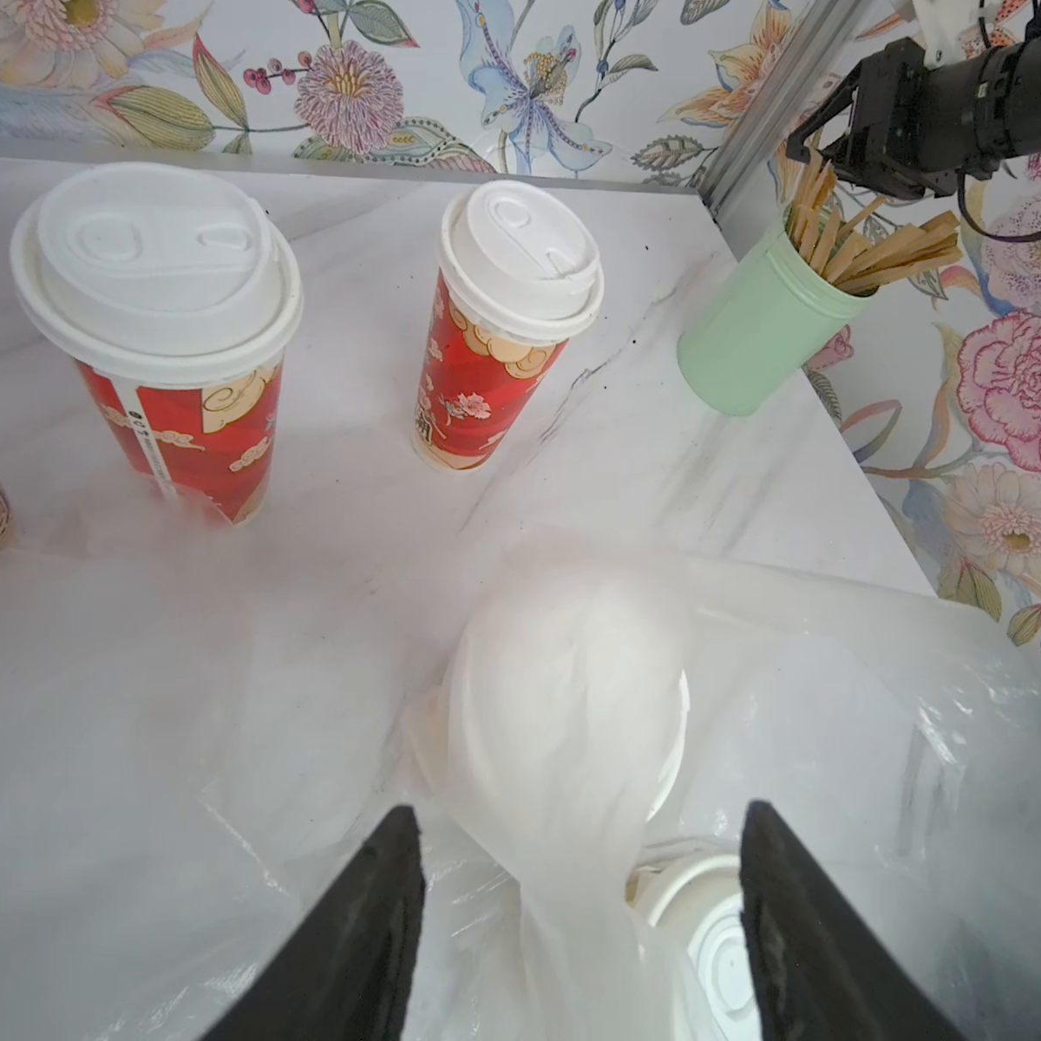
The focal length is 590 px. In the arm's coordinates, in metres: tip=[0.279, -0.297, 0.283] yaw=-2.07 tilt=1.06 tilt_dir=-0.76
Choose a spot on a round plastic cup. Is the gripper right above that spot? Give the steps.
Round plastic cup: pixel (520, 279)
Spot straight below the gripper: (368, 860)
Gap right in the image ~ 0.006 m
Gap up in the image ~ 0.219 m
Image right, in the arm's axes = (cos(yaw), sin(yaw)) = (cos(-2.07), sin(-2.07)) = (-0.479, -0.878)
Image up, in the arm's axes = (-sin(yaw), cos(yaw)) = (0.878, -0.479)
Move = gap right * image right + gap up * image up = 0.006 * (-0.479, -0.878) + 0.219 * (0.878, -0.479) = (0.189, -0.110) m
Goal = tip + move = (0.279, -0.297) + (0.189, -0.110) = (0.468, -0.407) m
Distance to move = sqrt(0.189**2 + (-0.110)**2) = 0.219 m
Lined up (within 0.02 m)? 0.219 >= 0.02, so no
